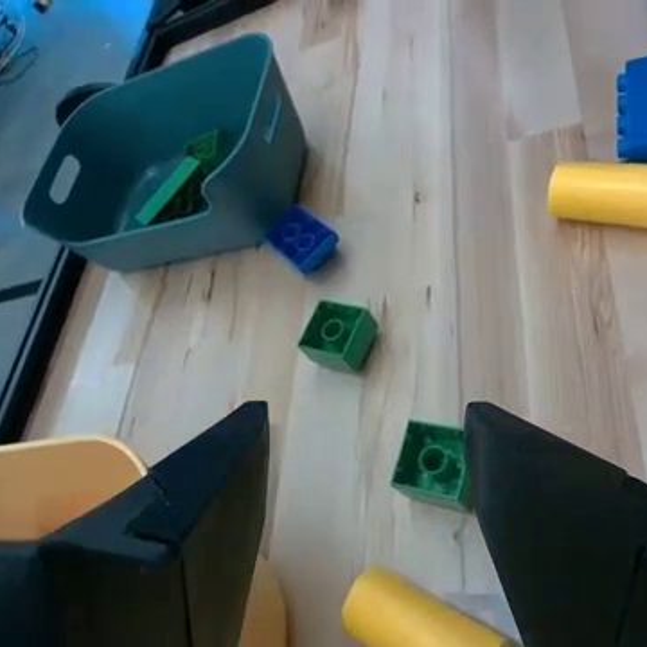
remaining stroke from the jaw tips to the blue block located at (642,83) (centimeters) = 23.2
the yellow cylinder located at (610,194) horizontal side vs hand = right
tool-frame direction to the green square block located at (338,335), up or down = down
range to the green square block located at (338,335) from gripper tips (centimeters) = 21.0
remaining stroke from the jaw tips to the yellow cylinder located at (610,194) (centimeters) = 19.4
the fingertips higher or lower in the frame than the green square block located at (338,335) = lower
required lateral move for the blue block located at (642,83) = right
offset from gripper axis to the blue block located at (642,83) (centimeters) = 15.9 to the right / 7.3 up
